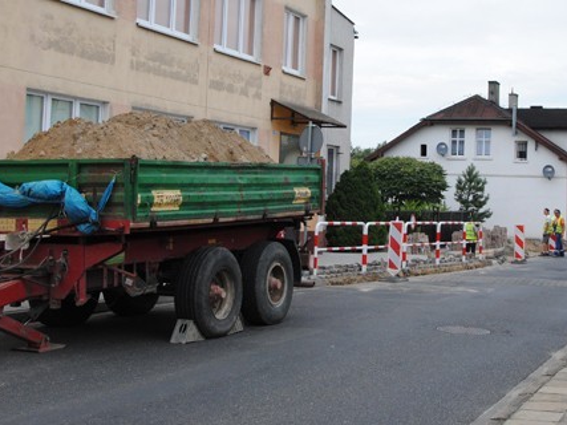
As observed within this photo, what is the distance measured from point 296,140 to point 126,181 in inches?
560

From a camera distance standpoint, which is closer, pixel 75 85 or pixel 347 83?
pixel 75 85

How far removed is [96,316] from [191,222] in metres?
3.06

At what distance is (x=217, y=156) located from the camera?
9.73 metres

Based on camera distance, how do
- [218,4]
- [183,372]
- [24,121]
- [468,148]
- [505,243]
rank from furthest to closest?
[468,148]
[505,243]
[218,4]
[24,121]
[183,372]

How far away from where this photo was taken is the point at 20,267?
7.84 metres

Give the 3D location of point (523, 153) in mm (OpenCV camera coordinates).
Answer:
(14320, -3531, 48298)

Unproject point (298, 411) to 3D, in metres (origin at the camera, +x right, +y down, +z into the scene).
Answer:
(0.11, 1.45, 6.03)

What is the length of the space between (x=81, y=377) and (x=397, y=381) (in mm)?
2662

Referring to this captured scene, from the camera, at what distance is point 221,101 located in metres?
18.2

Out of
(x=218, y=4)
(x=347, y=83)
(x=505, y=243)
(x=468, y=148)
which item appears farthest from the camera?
(x=468, y=148)

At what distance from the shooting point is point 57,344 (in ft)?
28.1

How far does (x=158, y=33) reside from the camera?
16216mm

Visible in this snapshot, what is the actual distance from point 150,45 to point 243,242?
24.0 ft

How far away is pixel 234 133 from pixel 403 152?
4169 centimetres

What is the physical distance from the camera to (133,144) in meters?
8.61

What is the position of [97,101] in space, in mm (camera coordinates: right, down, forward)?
(-3279, -1967, 15027)

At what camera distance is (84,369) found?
741 cm

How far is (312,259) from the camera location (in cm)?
1555

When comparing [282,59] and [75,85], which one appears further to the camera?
[282,59]

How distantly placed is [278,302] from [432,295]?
4524 mm

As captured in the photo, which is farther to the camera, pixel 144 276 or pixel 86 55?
pixel 86 55

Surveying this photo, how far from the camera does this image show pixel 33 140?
8988mm
